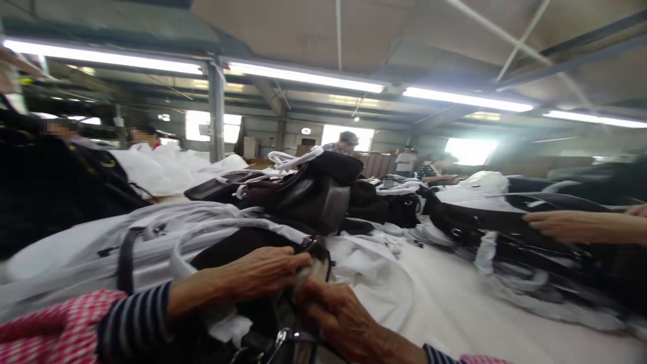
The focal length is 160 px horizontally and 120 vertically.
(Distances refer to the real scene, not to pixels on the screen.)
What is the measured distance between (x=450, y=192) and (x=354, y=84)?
1.237 metres

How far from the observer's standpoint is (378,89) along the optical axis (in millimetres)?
1196

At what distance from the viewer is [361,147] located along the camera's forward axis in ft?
22.054

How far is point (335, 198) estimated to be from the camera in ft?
1.567

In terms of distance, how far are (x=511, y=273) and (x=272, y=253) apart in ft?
1.998

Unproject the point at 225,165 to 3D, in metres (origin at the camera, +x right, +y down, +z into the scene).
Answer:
(-0.734, -0.149, 1.166)

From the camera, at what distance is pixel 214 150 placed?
1.178 metres

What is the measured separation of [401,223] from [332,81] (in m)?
1.479

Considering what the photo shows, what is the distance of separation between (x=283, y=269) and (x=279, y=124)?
6.706 metres

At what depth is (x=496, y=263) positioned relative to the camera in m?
0.431

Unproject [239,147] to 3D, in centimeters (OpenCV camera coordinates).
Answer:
(-348.5, -178.9, 647.9)

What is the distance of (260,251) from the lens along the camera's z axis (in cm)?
25.2

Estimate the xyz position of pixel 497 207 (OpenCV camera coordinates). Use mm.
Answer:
(755, 157, 687)

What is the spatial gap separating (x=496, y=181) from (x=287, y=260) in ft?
3.925

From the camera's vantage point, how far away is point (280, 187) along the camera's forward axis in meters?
0.424

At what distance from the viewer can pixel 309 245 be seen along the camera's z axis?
1.051 feet

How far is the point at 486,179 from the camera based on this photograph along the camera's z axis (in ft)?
3.037
